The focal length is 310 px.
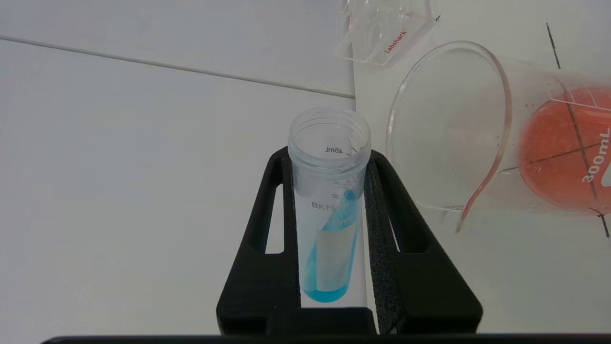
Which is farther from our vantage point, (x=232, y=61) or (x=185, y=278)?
(x=232, y=61)

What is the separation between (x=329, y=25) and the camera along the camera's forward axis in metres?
0.490

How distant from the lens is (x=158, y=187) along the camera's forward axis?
1.153ft

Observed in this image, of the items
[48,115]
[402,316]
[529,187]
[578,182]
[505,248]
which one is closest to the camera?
[402,316]

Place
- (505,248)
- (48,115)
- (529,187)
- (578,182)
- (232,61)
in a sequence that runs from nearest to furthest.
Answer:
1. (578,182)
2. (529,187)
3. (505,248)
4. (48,115)
5. (232,61)

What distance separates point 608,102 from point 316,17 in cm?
40.4

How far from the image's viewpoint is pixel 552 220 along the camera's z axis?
195 mm

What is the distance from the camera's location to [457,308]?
63mm

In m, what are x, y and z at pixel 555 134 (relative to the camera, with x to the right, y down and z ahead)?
(0.153, -0.021, 0.184)

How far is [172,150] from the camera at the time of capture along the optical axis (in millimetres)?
366

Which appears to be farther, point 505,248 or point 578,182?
point 505,248

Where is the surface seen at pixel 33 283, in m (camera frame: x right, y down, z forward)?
(-0.259, 0.109, 0.294)

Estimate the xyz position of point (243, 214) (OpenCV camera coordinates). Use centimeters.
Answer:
(-7.1, 5.4, 37.4)

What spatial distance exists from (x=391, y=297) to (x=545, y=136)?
18.1 centimetres

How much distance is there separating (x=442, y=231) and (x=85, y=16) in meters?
0.474

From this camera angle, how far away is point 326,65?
1.534 feet

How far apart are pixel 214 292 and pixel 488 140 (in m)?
0.304

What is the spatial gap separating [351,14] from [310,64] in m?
0.130

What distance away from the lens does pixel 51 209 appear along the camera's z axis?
0.314 m

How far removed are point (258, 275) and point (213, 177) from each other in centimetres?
31.6

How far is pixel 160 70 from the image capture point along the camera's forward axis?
38.5 centimetres

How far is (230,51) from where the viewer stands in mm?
422

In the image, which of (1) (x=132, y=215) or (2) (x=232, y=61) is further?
(2) (x=232, y=61)
